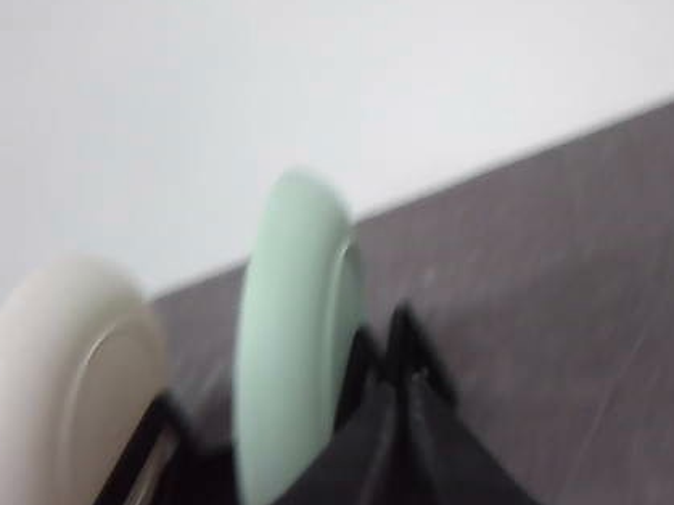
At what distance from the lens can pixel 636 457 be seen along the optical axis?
0.349 m

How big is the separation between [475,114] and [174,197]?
0.340 m

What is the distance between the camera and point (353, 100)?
0.739m

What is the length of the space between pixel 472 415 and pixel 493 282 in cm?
14.5

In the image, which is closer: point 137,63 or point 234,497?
point 234,497

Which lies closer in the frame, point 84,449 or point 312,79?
point 84,449

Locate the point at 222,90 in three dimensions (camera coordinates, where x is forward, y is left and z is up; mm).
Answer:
(749, 116, 165)

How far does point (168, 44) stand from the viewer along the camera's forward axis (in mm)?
734

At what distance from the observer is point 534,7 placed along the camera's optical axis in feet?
2.190

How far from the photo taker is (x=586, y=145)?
0.684 meters

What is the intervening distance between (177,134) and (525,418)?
510 mm

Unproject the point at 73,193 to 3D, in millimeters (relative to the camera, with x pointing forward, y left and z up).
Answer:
(841, 292, 66)

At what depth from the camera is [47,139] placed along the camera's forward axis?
812 mm

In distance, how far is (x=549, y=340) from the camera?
45.8 centimetres

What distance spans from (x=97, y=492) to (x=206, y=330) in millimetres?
316

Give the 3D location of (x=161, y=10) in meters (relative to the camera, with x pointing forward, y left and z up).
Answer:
(0.718, 0.169, 0.235)

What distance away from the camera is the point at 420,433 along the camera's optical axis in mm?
105

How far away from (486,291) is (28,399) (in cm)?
31.9

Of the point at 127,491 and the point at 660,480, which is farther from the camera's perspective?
the point at 127,491

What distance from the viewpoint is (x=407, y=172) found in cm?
77.3

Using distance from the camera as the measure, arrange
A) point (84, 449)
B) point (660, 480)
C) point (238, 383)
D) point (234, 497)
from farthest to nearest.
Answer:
point (234, 497) > point (84, 449) > point (660, 480) > point (238, 383)

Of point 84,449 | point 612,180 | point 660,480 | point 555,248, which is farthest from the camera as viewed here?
point 612,180

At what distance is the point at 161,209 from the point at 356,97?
0.844 feet
